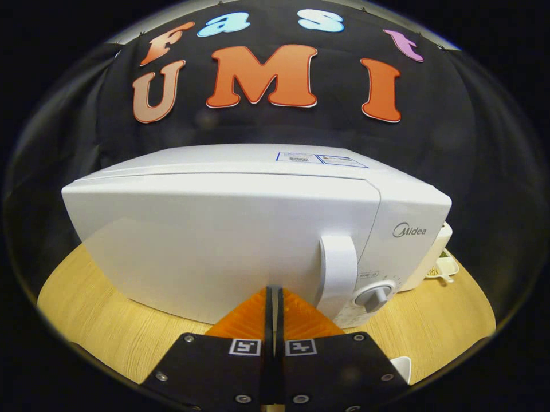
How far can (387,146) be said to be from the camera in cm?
51.8

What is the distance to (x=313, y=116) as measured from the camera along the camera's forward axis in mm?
504

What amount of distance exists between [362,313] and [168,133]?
77.4 centimetres

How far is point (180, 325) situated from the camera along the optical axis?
7.86 inches

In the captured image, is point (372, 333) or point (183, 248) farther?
point (372, 333)

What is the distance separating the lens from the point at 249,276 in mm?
143

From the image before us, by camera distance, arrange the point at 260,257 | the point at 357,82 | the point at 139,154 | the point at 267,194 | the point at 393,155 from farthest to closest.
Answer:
1. the point at 139,154
2. the point at 393,155
3. the point at 357,82
4. the point at 260,257
5. the point at 267,194

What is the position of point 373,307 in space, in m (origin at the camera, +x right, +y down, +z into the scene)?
(0.092, 0.106, 0.131)

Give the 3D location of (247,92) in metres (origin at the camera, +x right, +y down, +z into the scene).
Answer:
(-0.086, -0.408, 0.479)

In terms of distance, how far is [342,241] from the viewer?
11.6cm

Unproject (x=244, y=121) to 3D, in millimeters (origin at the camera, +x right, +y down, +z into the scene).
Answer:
(-93, -307, 528)

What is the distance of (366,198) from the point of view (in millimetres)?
107

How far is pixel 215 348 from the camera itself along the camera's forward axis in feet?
0.191

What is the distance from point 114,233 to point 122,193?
6.3 centimetres

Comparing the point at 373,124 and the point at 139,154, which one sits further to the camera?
the point at 139,154

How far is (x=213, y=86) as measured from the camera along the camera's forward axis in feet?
1.538

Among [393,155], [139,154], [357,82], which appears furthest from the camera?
[139,154]

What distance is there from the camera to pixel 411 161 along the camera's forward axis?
1.727 feet

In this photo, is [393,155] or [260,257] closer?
[260,257]

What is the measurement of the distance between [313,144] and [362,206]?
1.623ft

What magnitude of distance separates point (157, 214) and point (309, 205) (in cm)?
10.7

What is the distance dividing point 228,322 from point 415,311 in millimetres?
341

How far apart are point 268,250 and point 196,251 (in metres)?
0.058
